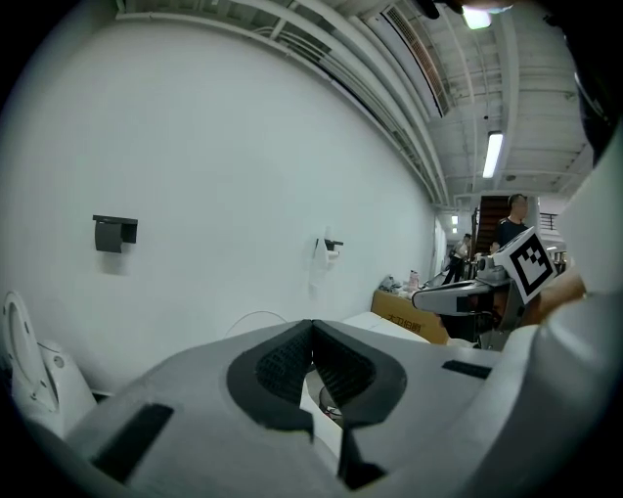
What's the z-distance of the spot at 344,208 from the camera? 114.5 centimeters
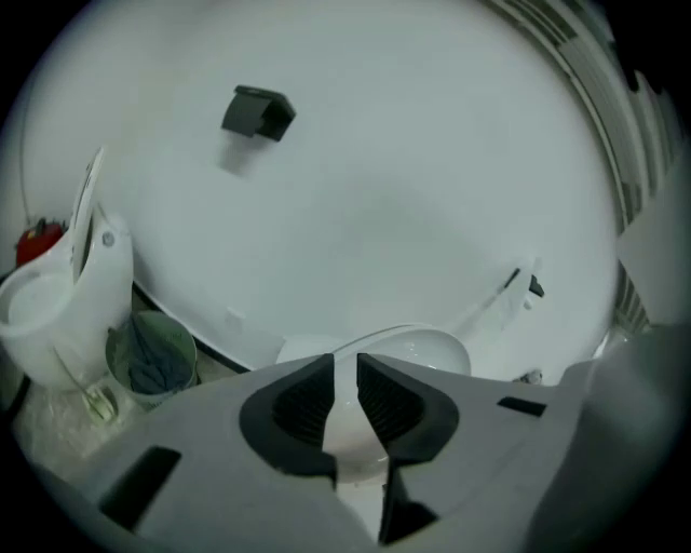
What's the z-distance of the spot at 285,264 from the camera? 51.8 centimeters
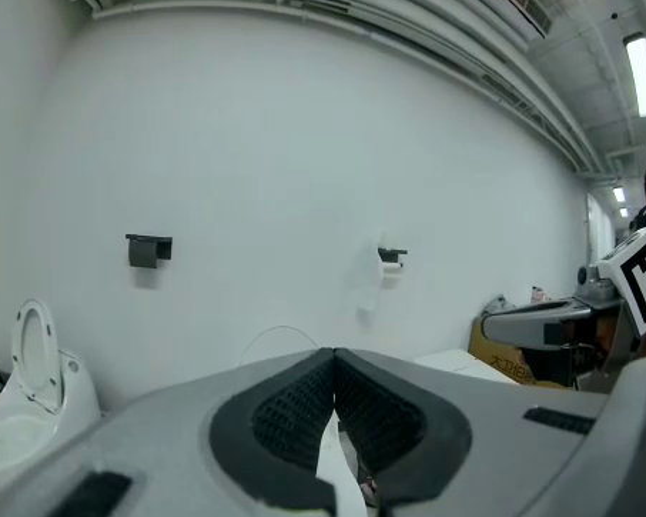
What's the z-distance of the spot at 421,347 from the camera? 127.8 centimeters
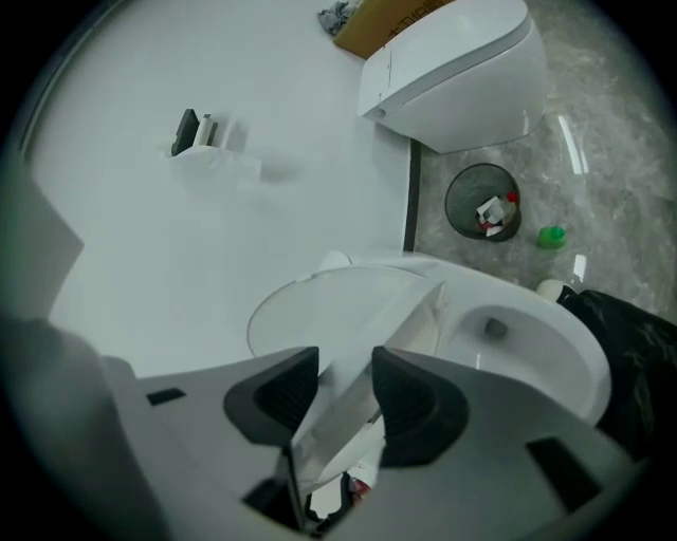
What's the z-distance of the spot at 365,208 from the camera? 71.9 centimeters
